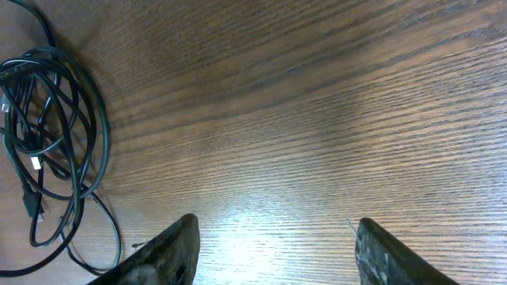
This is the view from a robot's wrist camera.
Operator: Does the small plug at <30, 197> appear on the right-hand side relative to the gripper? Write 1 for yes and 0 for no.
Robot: 0
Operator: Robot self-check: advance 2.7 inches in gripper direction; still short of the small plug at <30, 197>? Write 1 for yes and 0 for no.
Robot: 1
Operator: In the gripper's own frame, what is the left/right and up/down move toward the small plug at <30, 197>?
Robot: 10.0 inches left and 4.5 inches down
